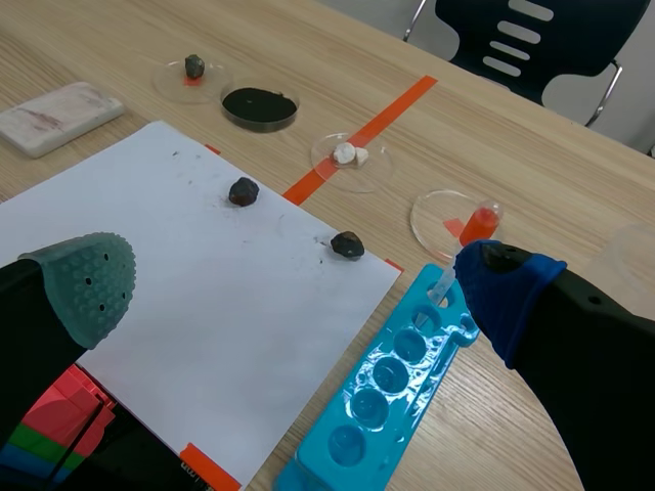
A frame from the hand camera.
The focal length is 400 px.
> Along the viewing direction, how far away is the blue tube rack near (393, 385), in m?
0.271 metres.
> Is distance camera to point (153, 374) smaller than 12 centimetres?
No.
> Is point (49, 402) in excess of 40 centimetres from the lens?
No.
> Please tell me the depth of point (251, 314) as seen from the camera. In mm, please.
313 millimetres.
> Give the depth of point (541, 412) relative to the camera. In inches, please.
11.9 inches.
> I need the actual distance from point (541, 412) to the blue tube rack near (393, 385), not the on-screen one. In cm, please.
12.7 centimetres.
